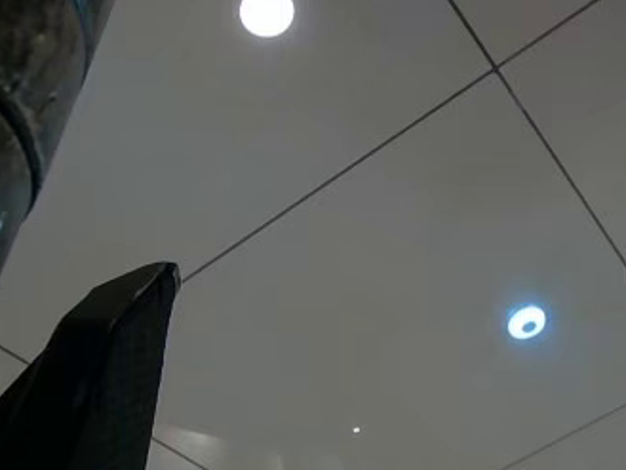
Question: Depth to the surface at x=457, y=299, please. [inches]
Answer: 35.9

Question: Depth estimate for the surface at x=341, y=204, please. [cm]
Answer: 83.8

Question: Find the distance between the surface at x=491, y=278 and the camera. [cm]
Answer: 89.4

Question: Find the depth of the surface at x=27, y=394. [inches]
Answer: 3.2

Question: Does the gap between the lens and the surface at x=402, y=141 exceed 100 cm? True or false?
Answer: False.

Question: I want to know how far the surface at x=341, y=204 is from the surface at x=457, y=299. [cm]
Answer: 18.9

